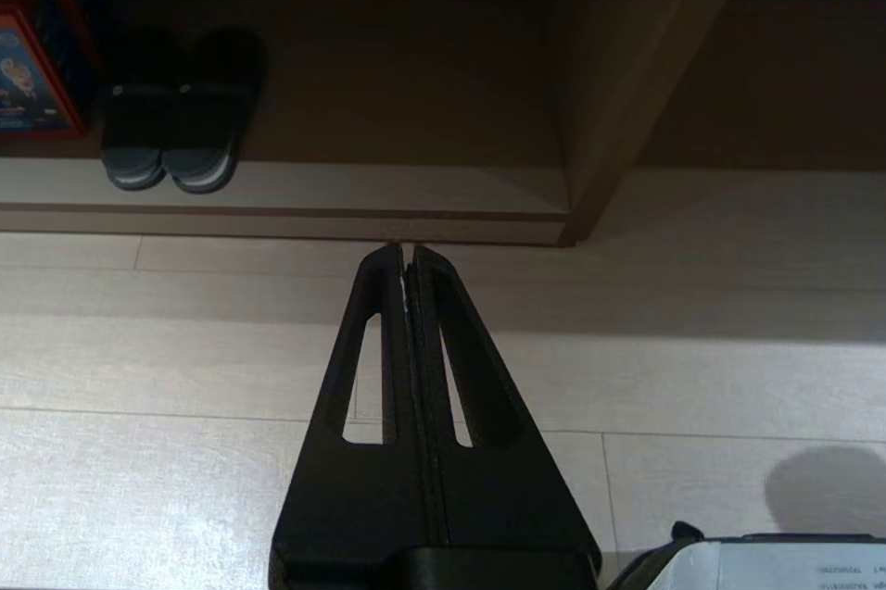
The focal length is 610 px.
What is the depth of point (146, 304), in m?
0.787
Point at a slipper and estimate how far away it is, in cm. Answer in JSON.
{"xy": [146, 55], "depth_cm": 84.2}
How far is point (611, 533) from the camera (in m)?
0.647
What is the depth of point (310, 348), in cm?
75.5
